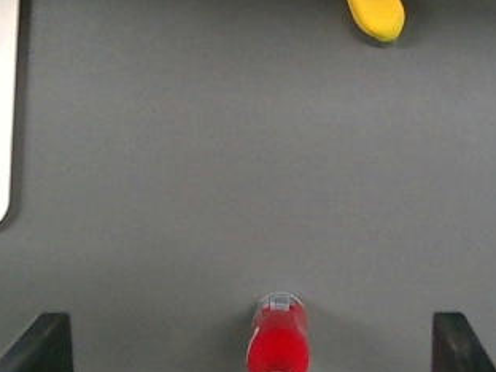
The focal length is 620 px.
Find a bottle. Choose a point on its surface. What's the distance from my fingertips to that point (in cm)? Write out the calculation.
Where the fingertips would meet: pixel (245, 324), depth ~ 15.5 cm
Bottle: pixel (279, 347), depth ~ 48.4 cm
Forward = object depth - fingertip depth = 48.4 - 15.5 = 32.9 cm
Right of the fingertips ~ 0.6 cm
Down from the fingertips ~ 13.2 cm
Total distance = sqrt(forward**2 + right**2 + down**2) = sqrt(32.9**2 + 0.6**2 + 13.2**2) = 35.5 cm
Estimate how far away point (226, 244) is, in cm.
61.1
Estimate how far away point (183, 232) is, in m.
0.611
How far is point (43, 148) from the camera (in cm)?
61.2
